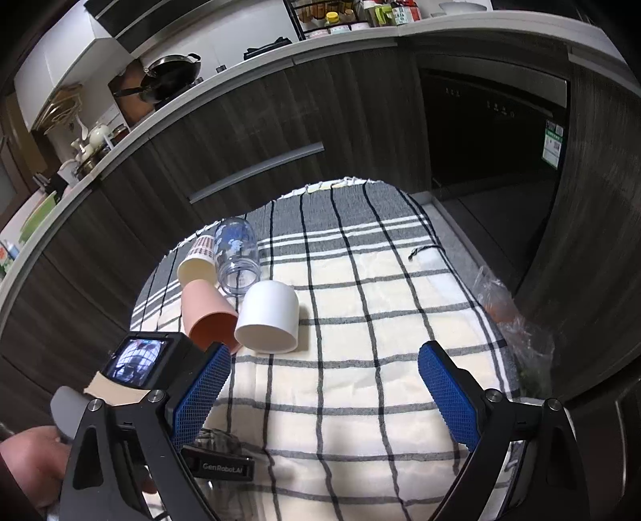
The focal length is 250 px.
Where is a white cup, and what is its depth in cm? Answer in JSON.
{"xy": [269, 321], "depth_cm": 22.3}
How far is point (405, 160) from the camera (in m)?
0.861
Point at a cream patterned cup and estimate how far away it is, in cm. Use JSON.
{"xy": [198, 261], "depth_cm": 32.9}
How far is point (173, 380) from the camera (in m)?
0.118
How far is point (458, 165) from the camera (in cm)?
63.6
